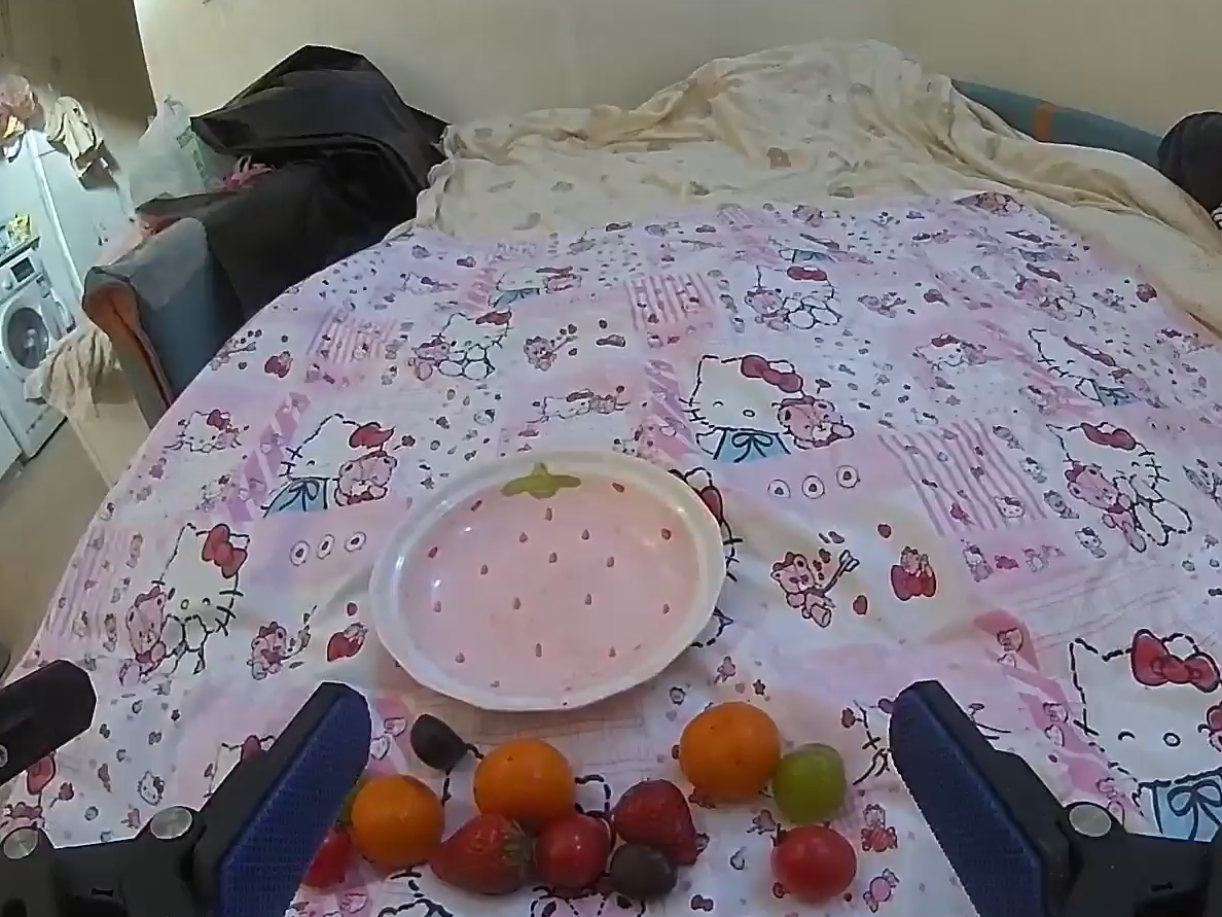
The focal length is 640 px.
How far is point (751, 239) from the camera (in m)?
0.722
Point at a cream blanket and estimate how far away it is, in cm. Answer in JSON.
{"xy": [829, 122], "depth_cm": 117.0}
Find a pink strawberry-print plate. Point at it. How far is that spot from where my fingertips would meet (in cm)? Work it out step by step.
Where the fingertips would meet: pixel (635, 682), depth ~ 12.9 cm
Pink strawberry-print plate: pixel (554, 577), depth ~ 37.2 cm
Ahead = object depth - fingertip depth = 37.2 - 12.9 = 24.3 cm
Right of the fingertips ~ -4.6 cm
Down from the fingertips ~ 0.5 cm
Total distance = sqrt(ahead**2 + right**2 + down**2) = sqrt(24.3**2 + (-4.6)**2 + 0.5**2) = 24.7 cm
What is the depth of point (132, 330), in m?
0.472
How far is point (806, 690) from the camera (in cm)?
27.8
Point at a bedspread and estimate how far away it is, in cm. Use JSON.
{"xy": [966, 457], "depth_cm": 37.1}
